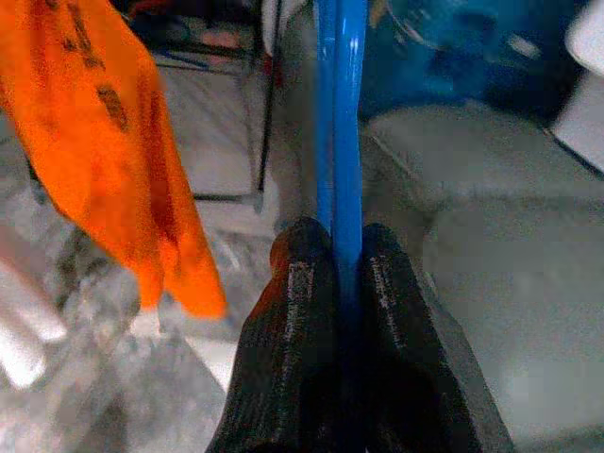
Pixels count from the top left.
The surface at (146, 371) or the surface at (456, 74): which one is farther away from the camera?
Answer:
the surface at (146, 371)
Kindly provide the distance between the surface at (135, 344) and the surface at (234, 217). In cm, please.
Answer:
about 37.4 centimetres
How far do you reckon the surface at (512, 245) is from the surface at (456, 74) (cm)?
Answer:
about 27.1 centimetres
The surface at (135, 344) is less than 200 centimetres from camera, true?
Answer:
yes
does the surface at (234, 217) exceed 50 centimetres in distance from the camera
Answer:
yes
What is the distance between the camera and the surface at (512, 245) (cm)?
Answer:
about 36.1 centimetres
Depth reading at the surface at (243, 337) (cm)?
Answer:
about 6.4 centimetres
